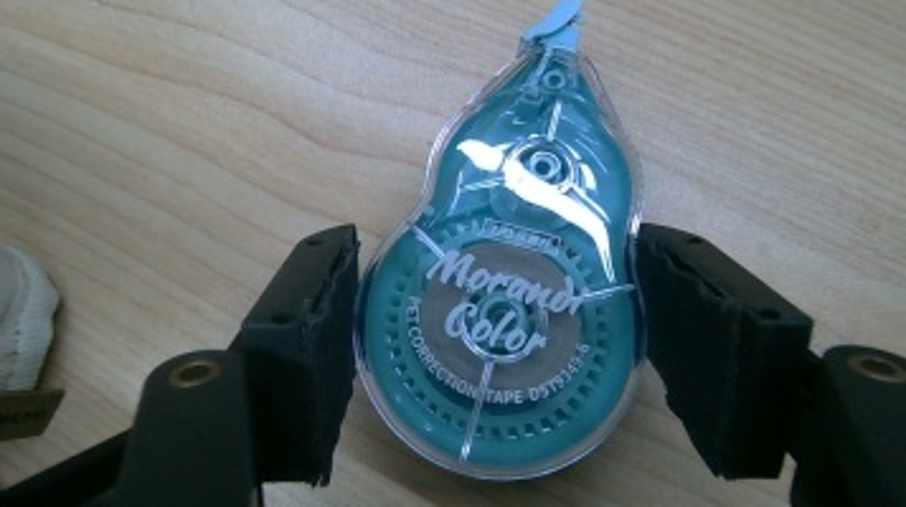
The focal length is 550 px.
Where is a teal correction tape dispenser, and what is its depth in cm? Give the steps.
Position in the image: (498, 330)
Endpoints: (491, 82), (504, 477)
Apparent size = √((504 − 491)² + (477 − 82)²) = 395 px
Physical size ≈ 6.4 cm
Distance = focal length × physical size ÷ apparent size = 550 × 6.4 ÷ 395 = 8.9 cm
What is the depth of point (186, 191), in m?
0.124
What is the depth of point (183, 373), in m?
0.064
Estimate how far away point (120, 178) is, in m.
0.125
